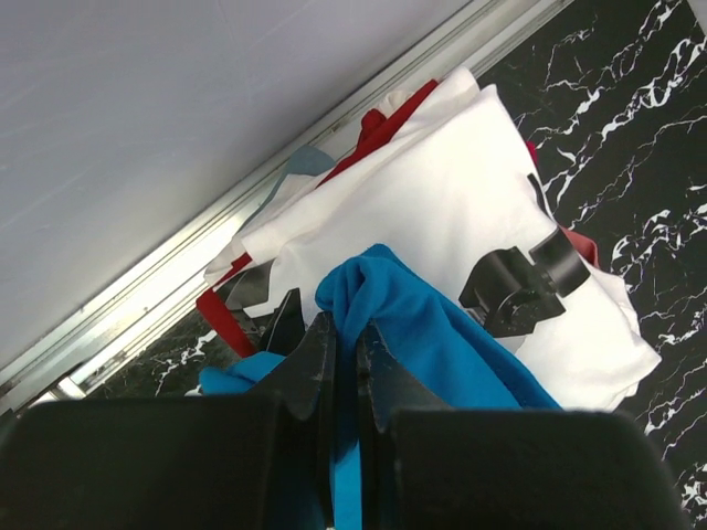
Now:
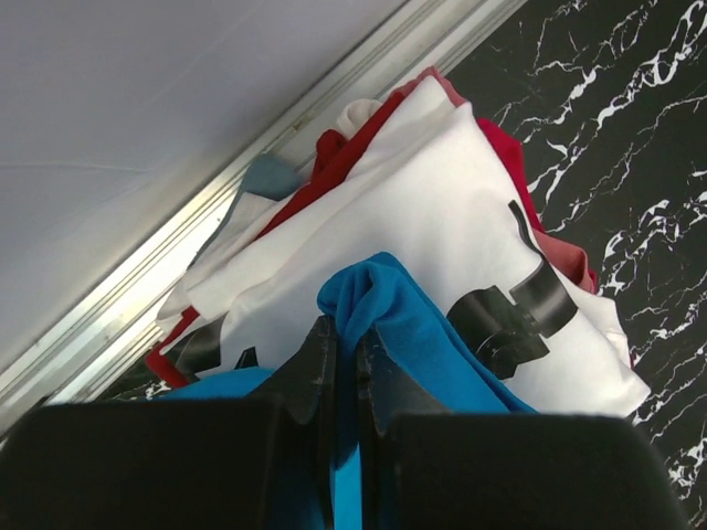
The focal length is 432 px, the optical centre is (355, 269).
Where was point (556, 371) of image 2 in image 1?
[572, 329]
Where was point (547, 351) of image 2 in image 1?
[563, 310]
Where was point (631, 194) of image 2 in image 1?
[634, 202]
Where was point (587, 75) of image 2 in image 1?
[591, 94]
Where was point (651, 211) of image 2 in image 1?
[653, 219]
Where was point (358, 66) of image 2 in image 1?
[391, 79]
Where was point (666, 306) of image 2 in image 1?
[672, 312]
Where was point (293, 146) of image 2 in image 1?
[331, 144]
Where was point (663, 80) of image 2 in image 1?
[658, 103]
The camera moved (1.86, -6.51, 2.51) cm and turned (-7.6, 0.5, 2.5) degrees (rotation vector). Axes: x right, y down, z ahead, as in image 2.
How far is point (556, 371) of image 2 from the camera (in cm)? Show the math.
In image 1: (572, 329)
Lens distortion: small
With the camera's turn undone = (572, 329) rotated by (7.6, -0.5, -2.5) degrees = (567, 262)
Parallax in y = 262 - 371 = -109 px
Pixels from centre = 262 - 269 = -7 px
Depth = (focal length * move down - pixels from centre * move ahead) / parallax = (432 * (-6.51) - (-7) * 2.51) / (-109) = (-2812.32 - (-17.57)) / (-109) = -2794.75 / (-109) = 25.6 cm
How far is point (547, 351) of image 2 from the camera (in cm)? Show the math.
In image 1: (563, 310)
Lens distortion: small
With the camera's turn undone = (563, 310) rotated by (7.6, -0.5, -2.5) degrees = (558, 244)
Parallax in y = 244 - 351 = -107 px
Pixels from centre = 244 - 269 = -25 px
Depth = (focal length * move down - pixels from centre * move ahead) / parallax = (432 * (-6.51) - (-25) * 2.51) / (-107) = (-2812.32 - (-62.75)) / (-107) = -2749.57 / (-107) = 25.7 cm
